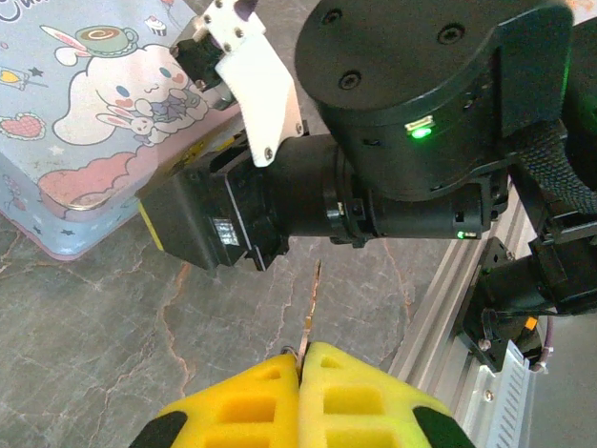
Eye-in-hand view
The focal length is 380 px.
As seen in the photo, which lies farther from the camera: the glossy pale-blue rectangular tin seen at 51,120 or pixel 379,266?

pixel 379,266

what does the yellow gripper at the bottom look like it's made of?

The yellow fingers look like molded or 3D-printed plastic.

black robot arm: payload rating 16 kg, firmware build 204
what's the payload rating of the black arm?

16 kg

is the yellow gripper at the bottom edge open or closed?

Closed, or nearly so

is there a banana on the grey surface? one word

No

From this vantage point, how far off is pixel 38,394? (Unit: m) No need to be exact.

approximately 0.19 meters

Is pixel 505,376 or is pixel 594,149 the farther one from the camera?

pixel 505,376

